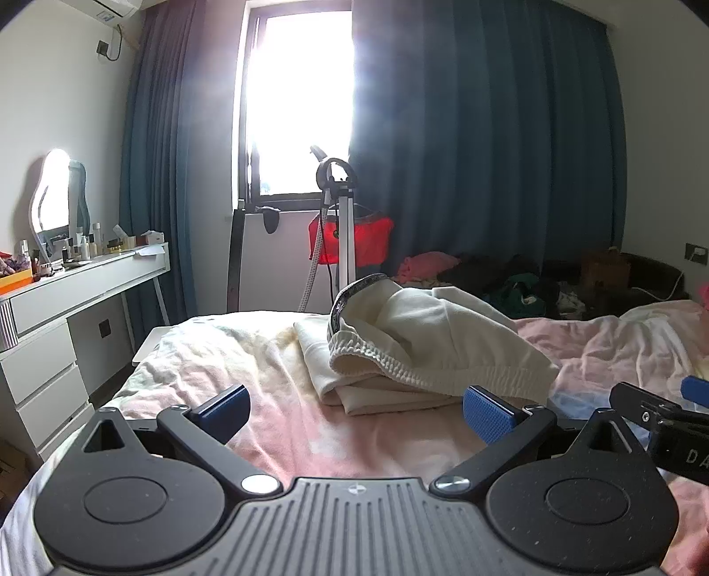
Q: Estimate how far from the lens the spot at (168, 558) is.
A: Close to 1.4 in.
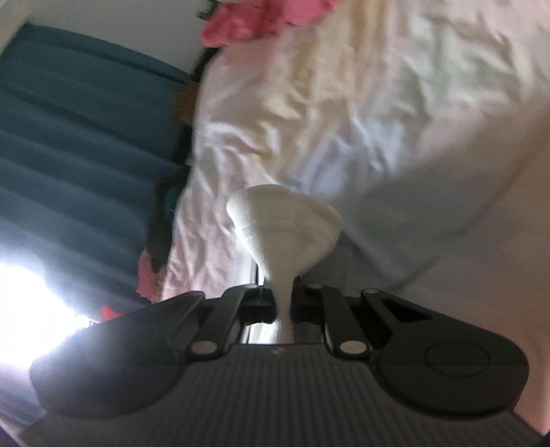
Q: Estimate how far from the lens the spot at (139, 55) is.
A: Close to 53.7 in.
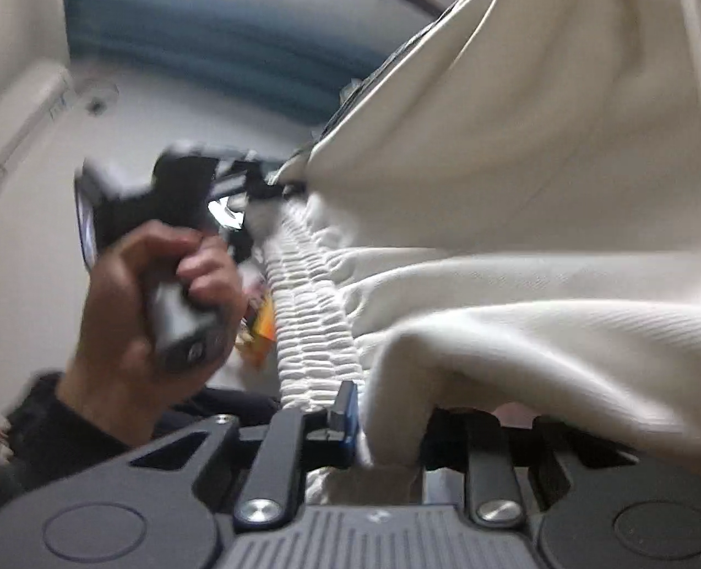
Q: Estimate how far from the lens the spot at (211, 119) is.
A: Close to 73.5 in.
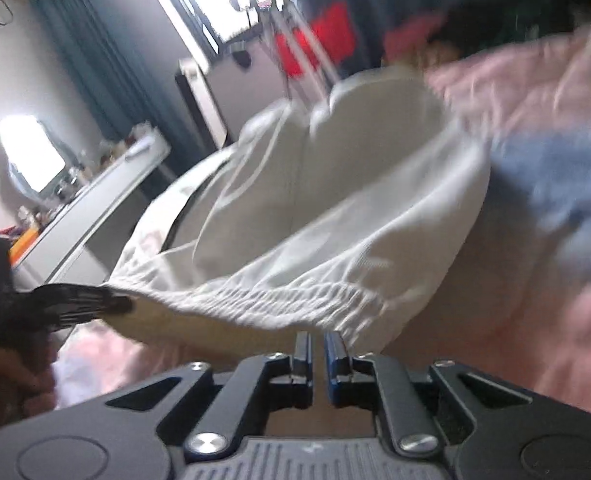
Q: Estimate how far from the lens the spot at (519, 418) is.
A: Close to 2.1 in.
